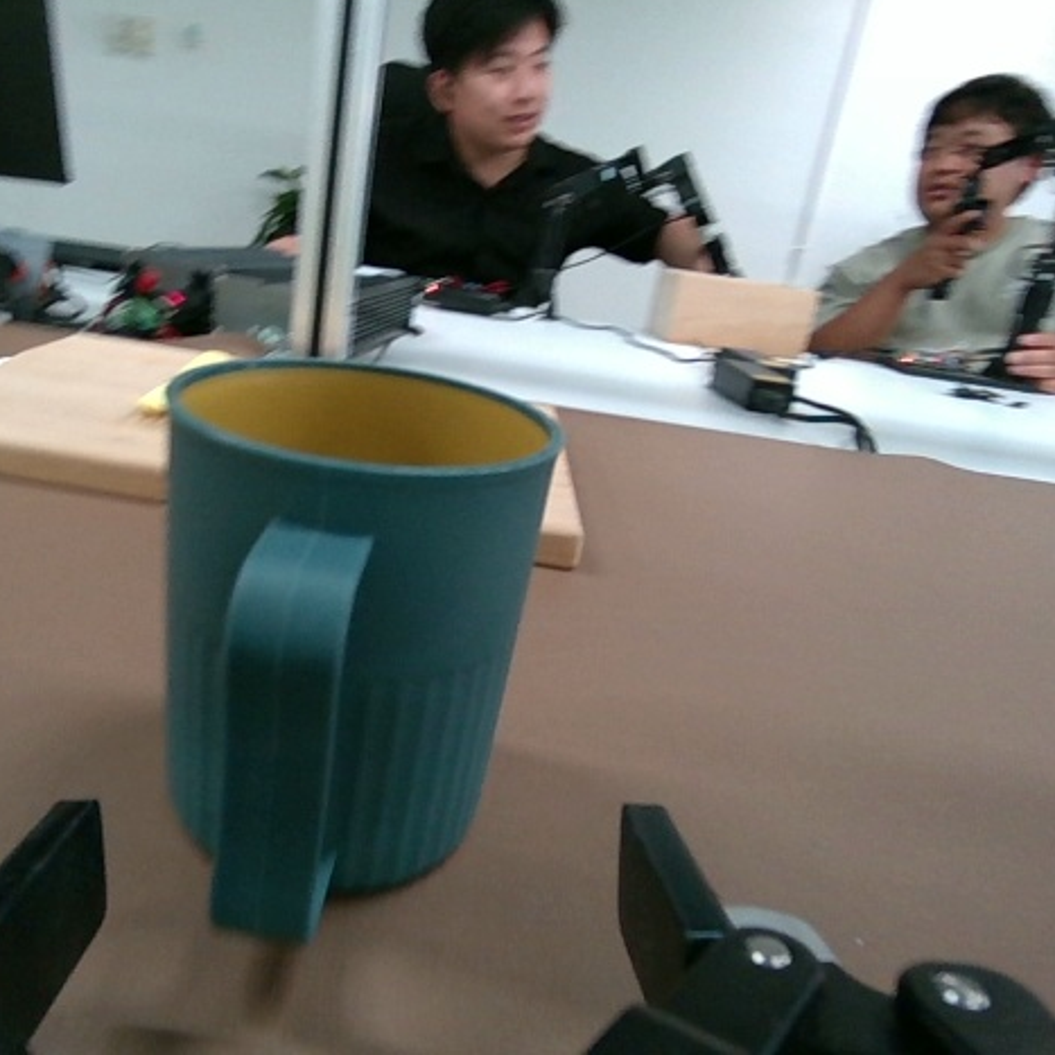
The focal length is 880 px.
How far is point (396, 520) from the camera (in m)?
0.15
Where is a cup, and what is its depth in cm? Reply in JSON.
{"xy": [355, 507], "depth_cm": 14.5}
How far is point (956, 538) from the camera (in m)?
0.49
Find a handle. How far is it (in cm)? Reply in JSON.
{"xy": [290, 608], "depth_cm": 13.2}
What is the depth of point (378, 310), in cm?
82.1
